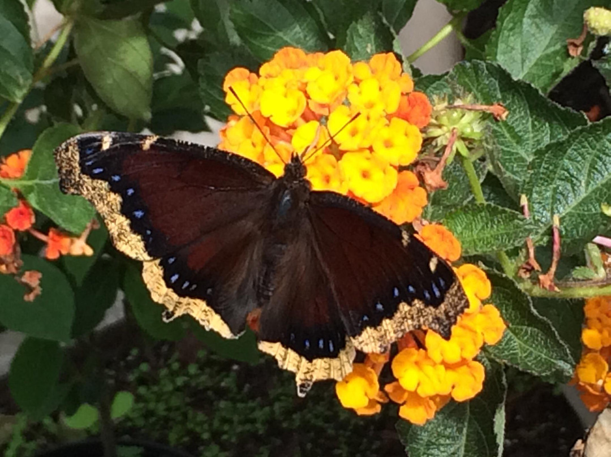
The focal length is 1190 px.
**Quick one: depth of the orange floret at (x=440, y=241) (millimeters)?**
approx. 192 mm

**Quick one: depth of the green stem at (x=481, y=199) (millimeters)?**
approx. 205 mm

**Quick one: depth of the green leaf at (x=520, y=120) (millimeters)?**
approx. 221 mm

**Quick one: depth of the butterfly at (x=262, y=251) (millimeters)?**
approx. 216 mm

